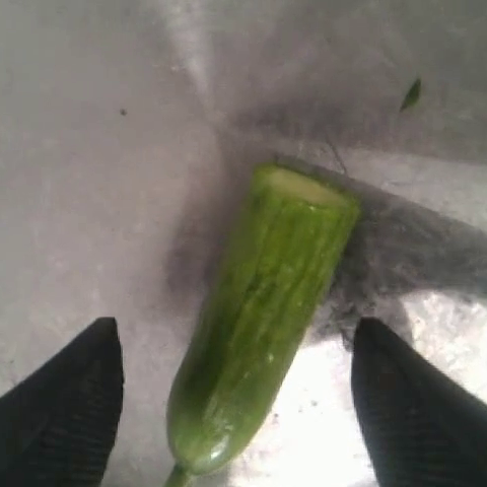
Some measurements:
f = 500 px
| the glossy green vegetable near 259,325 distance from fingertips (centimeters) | 1.5 |
